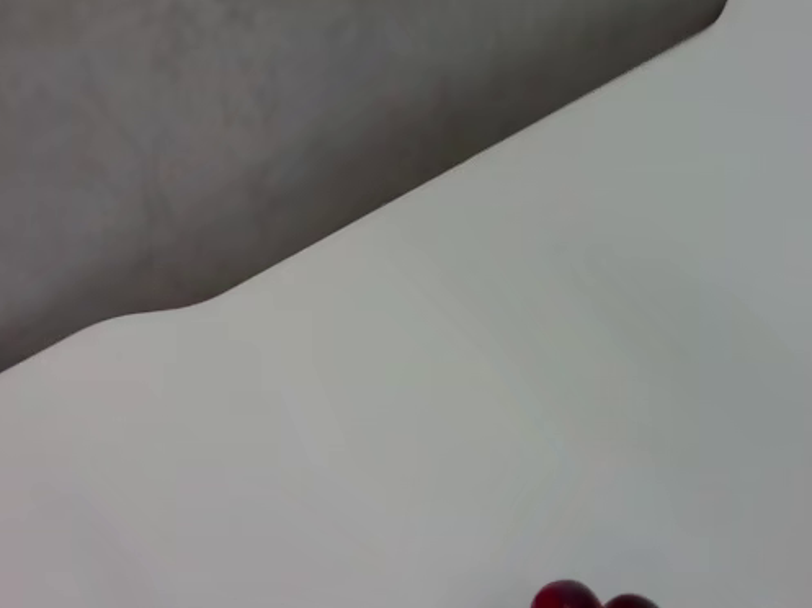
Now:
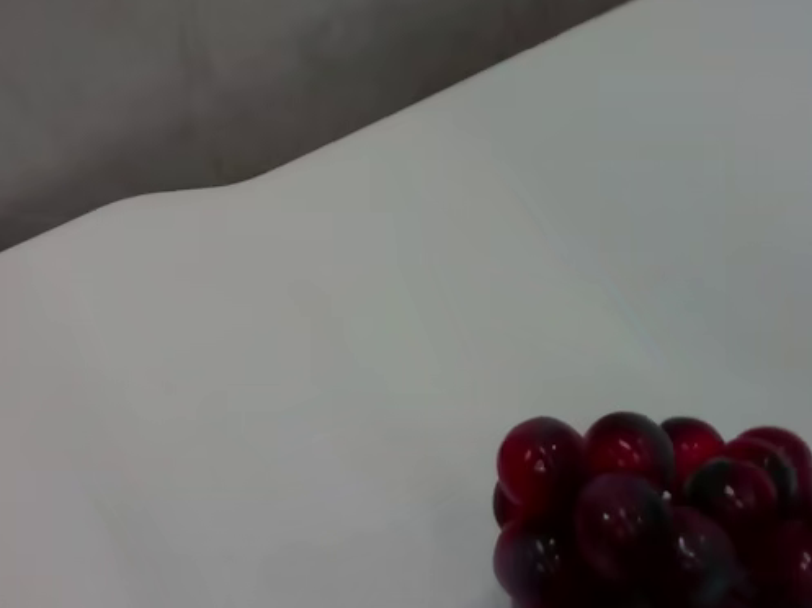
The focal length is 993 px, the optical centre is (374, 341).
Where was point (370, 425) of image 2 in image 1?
[320, 524]
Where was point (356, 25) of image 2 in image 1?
[296, 165]
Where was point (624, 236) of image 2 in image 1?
[524, 349]
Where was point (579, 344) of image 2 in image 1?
[488, 446]
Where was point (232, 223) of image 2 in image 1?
[197, 344]
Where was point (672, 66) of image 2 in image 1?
[562, 193]
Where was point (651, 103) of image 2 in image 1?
[545, 228]
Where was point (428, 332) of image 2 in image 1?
[366, 440]
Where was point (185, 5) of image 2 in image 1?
[148, 163]
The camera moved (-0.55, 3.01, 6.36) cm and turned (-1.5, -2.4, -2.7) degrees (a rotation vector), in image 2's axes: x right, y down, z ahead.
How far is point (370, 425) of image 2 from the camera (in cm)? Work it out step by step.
In image 1: (320, 524)
Lens distortion: small
Corrected for the turn = (320, 524) rotated by (1.5, 2.4, 2.7) degrees = (354, 495)
Disparity in y = 495 - 425 = 70 px
Pixels from centre = 495 - 341 = 154 px
Depth = (focal length × move down - pixels from centre × move ahead) / disparity = (993 × 3.01 - 154 × 6.36) / 70 = (2988.93 - 979.44) / 70 = 2009.49 / 70 = 28.7 cm
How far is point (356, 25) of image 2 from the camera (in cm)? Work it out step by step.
In image 1: (296, 165)
Lens distortion: small
Corrected for the turn = (296, 165) rotated by (1.5, 2.4, 2.7) degrees = (346, 136)
Disparity in y = 136 - 25 = 111 px
Pixels from centre = 136 - 341 = -205 px
Depth = (focal length × move down - pixels from centre × move ahead) / disparity = (993 × 3.01 - (-205) × 6.36) / 111 = (2988.93 - (-1303.8)) / 111 = 4292.73 / 111 = 38.7 cm
